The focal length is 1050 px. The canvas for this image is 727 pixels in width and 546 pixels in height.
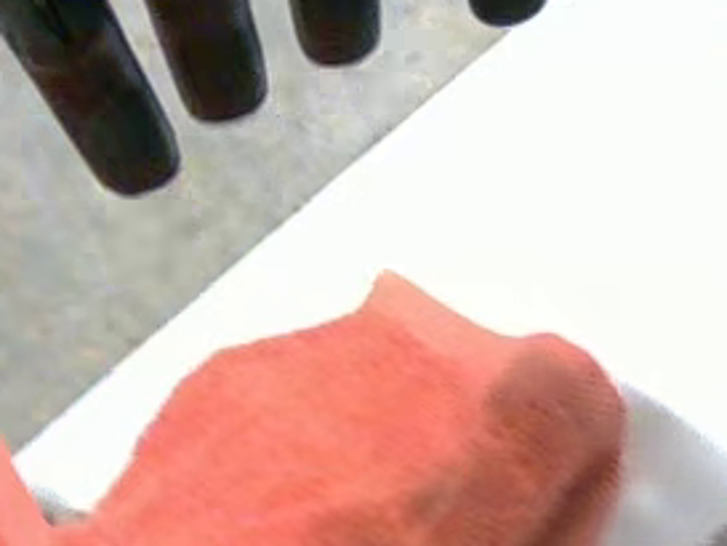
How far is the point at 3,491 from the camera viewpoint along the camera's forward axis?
0.391m

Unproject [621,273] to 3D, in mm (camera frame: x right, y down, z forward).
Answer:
(79, 0, 317)

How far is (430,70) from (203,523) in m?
0.352

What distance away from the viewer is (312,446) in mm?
303

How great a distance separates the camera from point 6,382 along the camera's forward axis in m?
0.542

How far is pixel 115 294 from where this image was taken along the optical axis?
1.806 ft

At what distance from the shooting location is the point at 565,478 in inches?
8.55

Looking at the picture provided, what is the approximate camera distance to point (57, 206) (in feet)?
1.746

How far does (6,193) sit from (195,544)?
31.1 centimetres

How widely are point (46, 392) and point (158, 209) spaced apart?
4.22 inches

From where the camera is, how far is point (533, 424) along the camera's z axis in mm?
221

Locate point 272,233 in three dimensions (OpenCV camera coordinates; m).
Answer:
(-0.045, -0.019, 0.565)

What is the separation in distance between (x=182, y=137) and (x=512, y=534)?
0.372 m

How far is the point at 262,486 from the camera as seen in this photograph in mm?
279

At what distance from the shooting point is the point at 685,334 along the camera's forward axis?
0.275 metres

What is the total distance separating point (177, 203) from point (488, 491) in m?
0.362

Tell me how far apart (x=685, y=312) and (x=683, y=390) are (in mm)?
33

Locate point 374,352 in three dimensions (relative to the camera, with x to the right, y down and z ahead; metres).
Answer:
(0.004, 0.026, 0.342)
